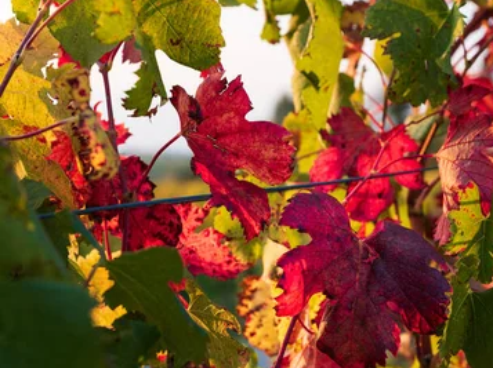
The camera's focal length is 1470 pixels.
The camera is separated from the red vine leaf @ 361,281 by 1.002 m.
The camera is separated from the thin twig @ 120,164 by 0.983 m.
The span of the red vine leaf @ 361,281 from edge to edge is 0.130 m.
